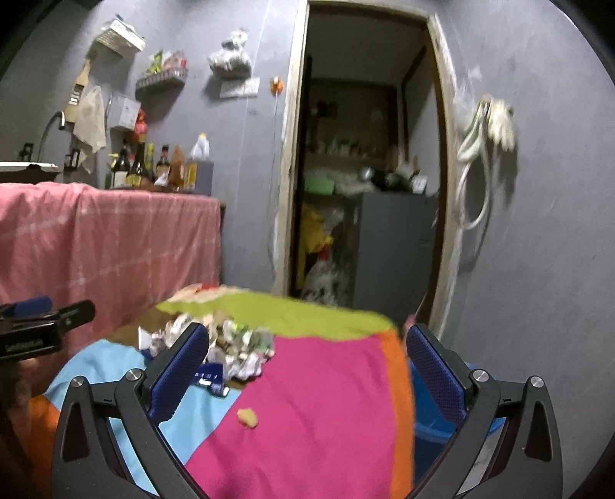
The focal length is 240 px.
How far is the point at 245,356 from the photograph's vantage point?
303mm

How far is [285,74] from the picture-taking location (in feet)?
2.519

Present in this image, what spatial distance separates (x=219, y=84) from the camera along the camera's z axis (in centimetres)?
78.0

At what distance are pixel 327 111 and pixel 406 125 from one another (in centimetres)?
75.5

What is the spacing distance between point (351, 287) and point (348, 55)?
1.841 meters

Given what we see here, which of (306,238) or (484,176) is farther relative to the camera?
(306,238)

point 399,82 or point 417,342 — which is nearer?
point 417,342

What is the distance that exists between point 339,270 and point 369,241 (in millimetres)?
523

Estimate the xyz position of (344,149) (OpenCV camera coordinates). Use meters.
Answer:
(0.366, -0.986, 2.007)

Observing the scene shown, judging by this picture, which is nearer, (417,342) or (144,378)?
(144,378)

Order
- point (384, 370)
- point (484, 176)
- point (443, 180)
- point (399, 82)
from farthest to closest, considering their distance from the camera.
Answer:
point (399, 82)
point (443, 180)
point (484, 176)
point (384, 370)

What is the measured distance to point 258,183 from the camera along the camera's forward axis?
0.858 m

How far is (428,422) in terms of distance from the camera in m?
0.427

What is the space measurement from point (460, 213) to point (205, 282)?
924 millimetres

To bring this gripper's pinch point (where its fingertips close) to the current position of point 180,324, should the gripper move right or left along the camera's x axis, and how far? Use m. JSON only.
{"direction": "left", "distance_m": 0.162}

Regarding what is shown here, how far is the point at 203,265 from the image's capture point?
2.298 ft

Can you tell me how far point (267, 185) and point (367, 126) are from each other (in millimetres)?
1629

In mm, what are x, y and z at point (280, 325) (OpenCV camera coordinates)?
(-43, 123, 406)

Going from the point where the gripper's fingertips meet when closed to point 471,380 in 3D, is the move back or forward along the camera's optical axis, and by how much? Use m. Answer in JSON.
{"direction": "back", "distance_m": 0.070}

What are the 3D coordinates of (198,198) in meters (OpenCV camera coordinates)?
(-0.319, -0.174, 0.648)

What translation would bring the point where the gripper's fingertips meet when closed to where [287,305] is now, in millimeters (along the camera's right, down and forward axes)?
(-38, 70, 365)

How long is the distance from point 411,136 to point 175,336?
6.753ft

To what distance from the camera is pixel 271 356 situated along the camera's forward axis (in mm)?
311

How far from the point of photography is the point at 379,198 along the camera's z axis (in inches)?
46.55

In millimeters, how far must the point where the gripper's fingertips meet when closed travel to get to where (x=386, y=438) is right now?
174

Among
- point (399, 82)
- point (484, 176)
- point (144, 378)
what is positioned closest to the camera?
point (144, 378)

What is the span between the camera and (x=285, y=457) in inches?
6.03
